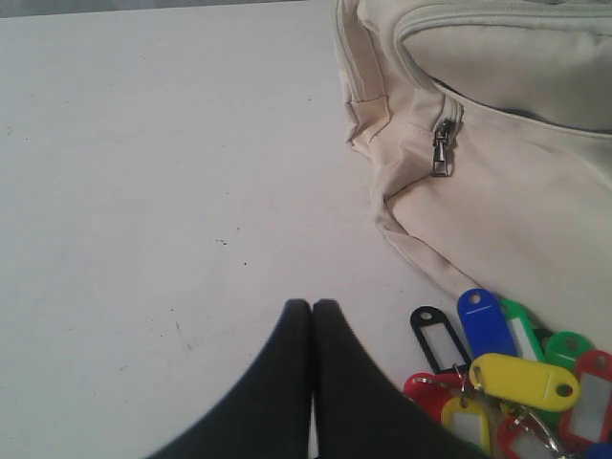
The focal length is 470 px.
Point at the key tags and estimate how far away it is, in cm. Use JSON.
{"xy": [516, 378], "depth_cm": 22.0}
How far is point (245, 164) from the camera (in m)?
0.39
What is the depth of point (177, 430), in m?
0.23
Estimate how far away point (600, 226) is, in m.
0.26
